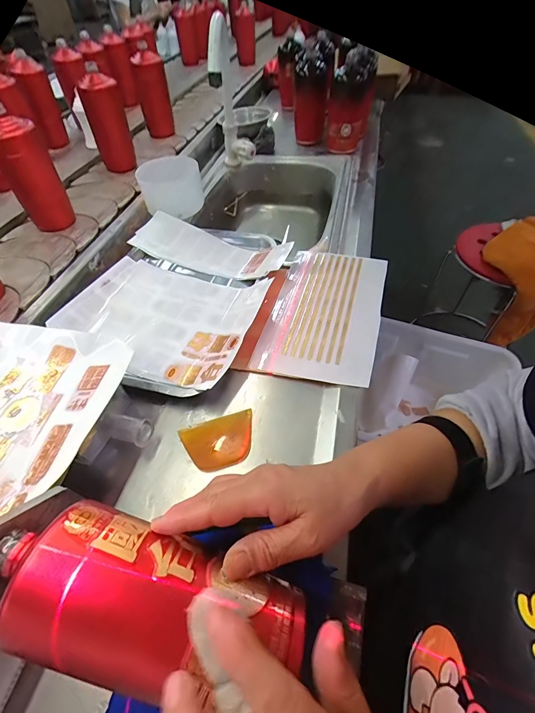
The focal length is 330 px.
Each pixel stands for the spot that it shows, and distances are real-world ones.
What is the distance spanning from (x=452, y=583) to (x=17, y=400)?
452 millimetres

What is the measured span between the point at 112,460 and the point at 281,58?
4.747ft

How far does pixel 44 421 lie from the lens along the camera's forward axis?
13.90 inches

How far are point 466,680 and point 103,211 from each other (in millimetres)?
848

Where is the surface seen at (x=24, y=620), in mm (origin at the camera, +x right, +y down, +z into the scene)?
(-136, 148, 186)

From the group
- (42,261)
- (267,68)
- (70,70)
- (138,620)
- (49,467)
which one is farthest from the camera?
(267,68)

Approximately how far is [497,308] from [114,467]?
116.1 cm

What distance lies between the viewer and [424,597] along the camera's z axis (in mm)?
257

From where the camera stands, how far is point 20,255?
0.603 m

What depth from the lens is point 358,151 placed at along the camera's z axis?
102.0cm

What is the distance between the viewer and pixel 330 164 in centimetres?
90.5

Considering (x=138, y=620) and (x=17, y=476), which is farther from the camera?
(x=17, y=476)

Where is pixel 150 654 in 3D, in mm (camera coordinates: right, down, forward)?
(-65, 165, 185)

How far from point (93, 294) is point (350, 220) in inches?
20.26

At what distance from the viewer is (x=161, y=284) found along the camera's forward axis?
573mm

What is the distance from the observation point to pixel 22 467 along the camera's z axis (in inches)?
12.73

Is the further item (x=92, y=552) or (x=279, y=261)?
(x=279, y=261)

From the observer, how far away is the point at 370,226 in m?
0.706

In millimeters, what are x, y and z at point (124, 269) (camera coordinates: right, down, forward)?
(-251, -152, 586)

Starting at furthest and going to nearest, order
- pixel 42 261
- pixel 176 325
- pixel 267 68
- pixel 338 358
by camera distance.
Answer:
pixel 267 68, pixel 42 261, pixel 176 325, pixel 338 358

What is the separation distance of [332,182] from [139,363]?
767mm

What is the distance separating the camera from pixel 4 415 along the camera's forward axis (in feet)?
1.201

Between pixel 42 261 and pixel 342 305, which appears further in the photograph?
pixel 42 261
